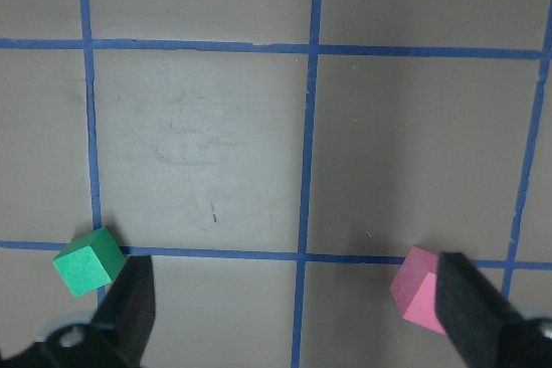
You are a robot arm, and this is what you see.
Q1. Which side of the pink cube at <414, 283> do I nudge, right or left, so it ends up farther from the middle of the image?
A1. left

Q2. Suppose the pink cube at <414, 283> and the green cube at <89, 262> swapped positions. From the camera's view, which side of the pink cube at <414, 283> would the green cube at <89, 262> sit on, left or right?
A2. right

